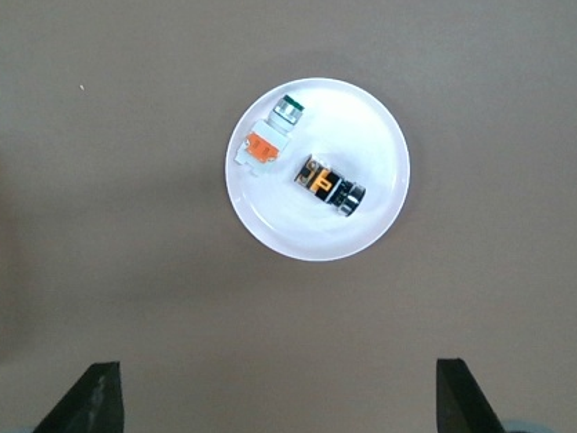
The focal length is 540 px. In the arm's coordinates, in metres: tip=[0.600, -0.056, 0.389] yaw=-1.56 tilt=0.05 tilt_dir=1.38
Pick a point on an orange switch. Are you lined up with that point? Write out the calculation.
Orange switch: at (329, 185)
Spot straight below the gripper: (318, 198)
Offset right in the image ≈ 0.010 m
Offset up in the image ≈ 0.012 m
Image right, in the arm's axes = (cos(yaw), sin(yaw)) = (cos(-1.56), sin(-1.56)) = (0.011, -1.000)
Image up, in the arm's axes = (-sin(yaw), cos(yaw)) = (1.000, 0.011)
Move = offset right × image right + offset up × image up = 0.010 × (0.011, -1.000) + 0.012 × (1.000, 0.011) = (0.012, -0.010) m
New position = tip + move = (0.600, -0.056) + (0.012, -0.010) = (0.612, -0.066) m
Distance to move = √(0.012² + (-0.010)²) = 0.016 m
Lined up (within 0.02 m)? 0.016 < 0.02, so yes
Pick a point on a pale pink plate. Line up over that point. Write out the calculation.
Pale pink plate: at (311, 232)
Spot straight below the gripper: (318, 198)
Offset right in the image ≈ -0.009 m
Offset up in the image ≈ -0.041 m
Image right, in the arm's axes = (cos(yaw), sin(yaw)) = (cos(-1.56), sin(-1.56)) = (0.011, -1.000)
Image up, in the arm's axes = (-sin(yaw), cos(yaw)) = (1.000, 0.011)
Move = offset right × image right + offset up × image up = -0.009 × (0.011, -1.000) + (-0.041) × (1.000, 0.011) = (-0.041, 0.009) m
New position = tip + move = (0.600, -0.056) + (-0.041, 0.009) = (0.559, -0.047) m
Distance to move = √((-0.041)² + 0.009²) = 0.042 m
Already lined up (within 0.02 m)? 0.042 ≥ 0.02, so no
